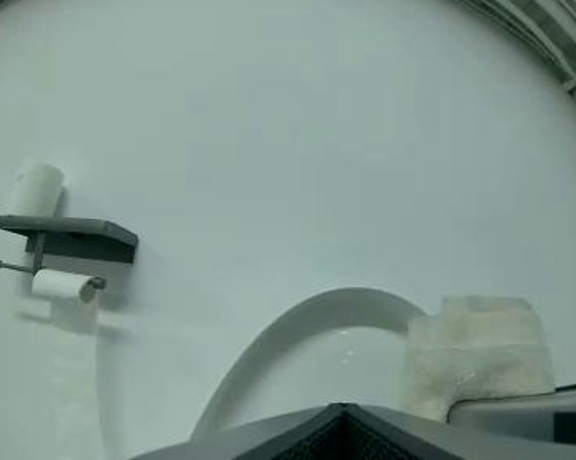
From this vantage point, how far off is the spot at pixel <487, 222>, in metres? Its depth is about 0.477m.
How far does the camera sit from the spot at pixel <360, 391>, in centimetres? It's 21.6cm away.
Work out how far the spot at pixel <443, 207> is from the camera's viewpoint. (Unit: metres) 0.474m from the camera.
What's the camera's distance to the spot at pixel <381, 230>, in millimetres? 441mm.
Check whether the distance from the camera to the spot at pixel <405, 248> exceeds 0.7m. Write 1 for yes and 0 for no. 0
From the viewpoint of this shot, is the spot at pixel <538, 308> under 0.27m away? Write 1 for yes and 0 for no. 0
